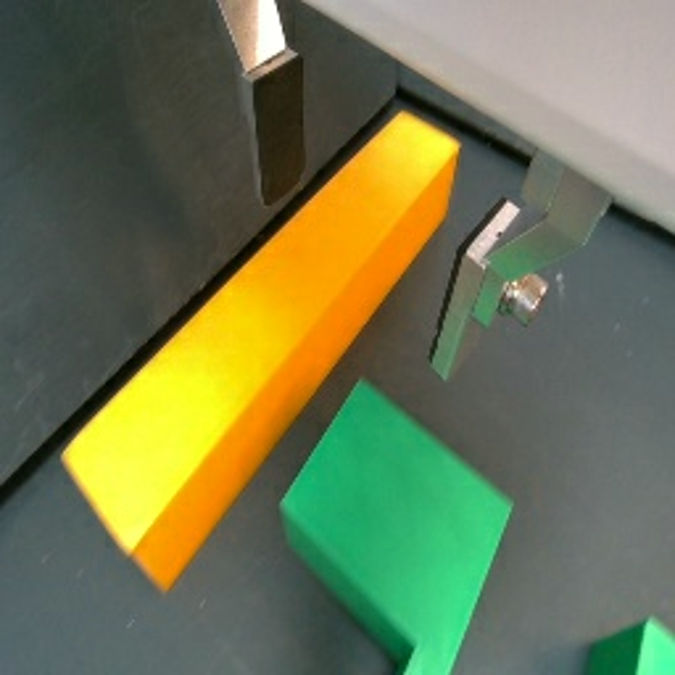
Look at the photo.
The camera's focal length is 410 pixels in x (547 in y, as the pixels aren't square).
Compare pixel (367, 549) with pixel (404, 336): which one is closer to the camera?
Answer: pixel (367, 549)
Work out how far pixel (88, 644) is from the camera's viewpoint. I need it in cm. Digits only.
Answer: 13.8
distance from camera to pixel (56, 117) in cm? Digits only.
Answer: 16.2
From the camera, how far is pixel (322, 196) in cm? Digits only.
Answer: 19.0
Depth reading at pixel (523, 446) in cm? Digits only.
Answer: 17.4
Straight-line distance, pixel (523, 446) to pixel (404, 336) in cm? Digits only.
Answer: 6.4
